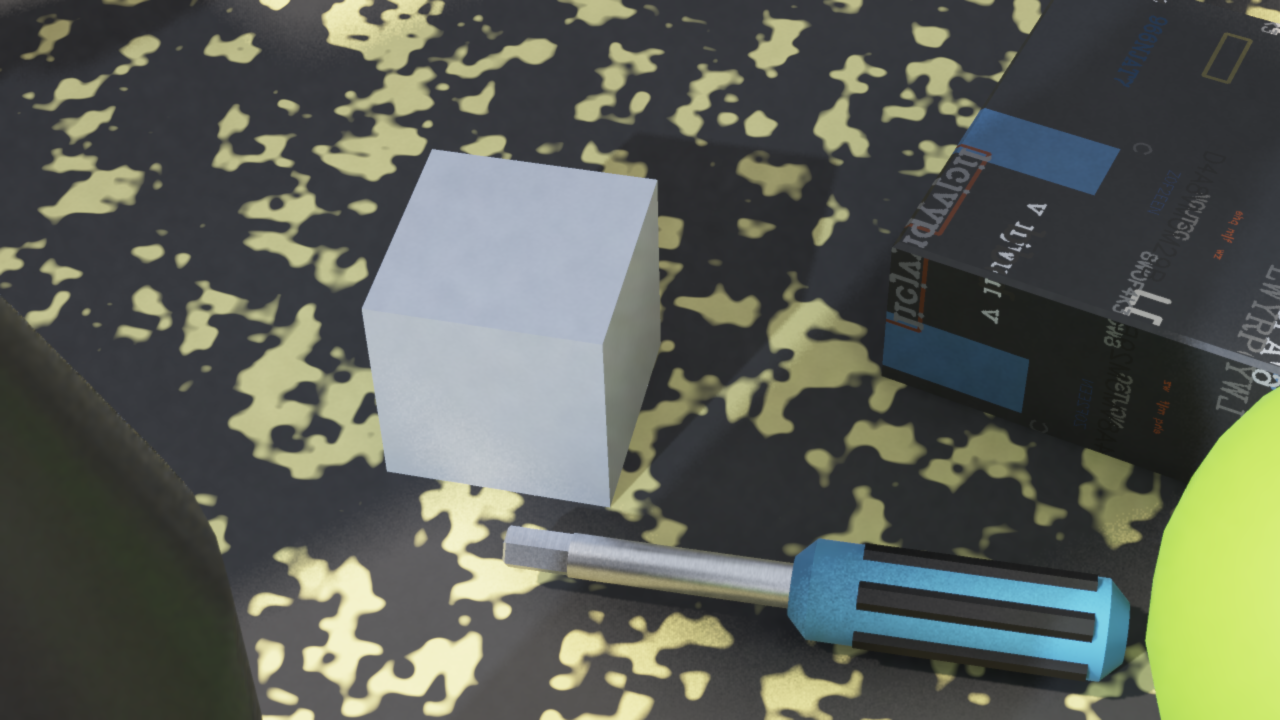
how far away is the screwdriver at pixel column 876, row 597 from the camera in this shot approx. 32.4 centimeters
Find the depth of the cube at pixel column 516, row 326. approx. 33.3 centimeters
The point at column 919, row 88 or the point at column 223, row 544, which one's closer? the point at column 223, row 544
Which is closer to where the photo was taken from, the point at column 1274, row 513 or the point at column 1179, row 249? the point at column 1274, row 513
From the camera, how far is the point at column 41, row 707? approx. 14.8 centimeters
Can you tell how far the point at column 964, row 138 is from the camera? approx. 36.9 centimeters
